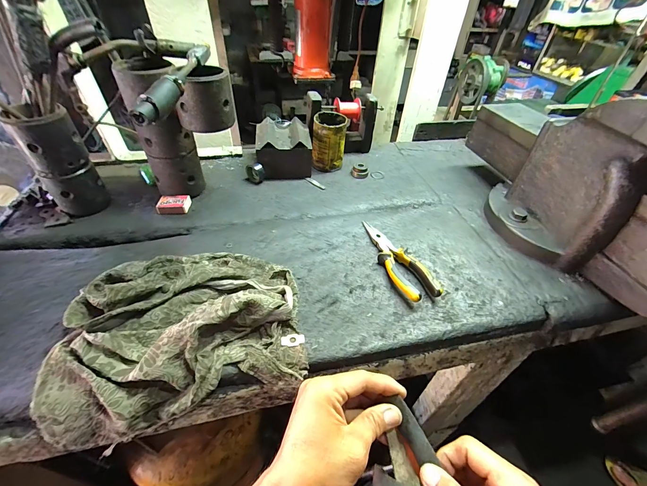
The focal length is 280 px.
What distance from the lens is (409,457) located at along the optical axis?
0.277 metres

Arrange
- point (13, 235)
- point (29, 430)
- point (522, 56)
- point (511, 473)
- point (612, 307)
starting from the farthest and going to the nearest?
1. point (522, 56)
2. point (13, 235)
3. point (612, 307)
4. point (29, 430)
5. point (511, 473)

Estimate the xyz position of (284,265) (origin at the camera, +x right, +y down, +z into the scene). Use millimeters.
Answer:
(-66, 38, 473)

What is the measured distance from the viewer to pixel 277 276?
17.94 inches

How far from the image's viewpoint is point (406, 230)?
1.817 ft

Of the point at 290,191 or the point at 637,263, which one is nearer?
the point at 637,263

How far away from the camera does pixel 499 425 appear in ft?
3.402

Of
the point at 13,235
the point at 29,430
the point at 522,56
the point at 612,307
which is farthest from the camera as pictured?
the point at 522,56

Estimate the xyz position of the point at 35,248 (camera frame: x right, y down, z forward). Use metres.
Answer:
(-0.496, 0.010, 0.490)

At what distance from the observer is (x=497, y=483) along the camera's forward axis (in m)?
0.228

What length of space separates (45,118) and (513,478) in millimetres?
709

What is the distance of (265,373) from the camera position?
353mm

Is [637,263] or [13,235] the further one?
[13,235]

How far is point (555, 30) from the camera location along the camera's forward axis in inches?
54.16

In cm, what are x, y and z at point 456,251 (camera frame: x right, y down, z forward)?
(24.1, 1.5, 51.3)

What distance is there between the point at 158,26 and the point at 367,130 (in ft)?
1.722

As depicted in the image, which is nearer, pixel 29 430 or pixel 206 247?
pixel 29 430

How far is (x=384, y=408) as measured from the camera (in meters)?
0.277

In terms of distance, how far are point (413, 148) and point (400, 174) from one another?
0.167m

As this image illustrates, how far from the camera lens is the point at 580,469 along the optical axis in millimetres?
986

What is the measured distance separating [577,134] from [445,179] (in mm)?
280

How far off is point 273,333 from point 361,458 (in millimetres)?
181

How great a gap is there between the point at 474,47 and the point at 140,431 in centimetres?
250.9
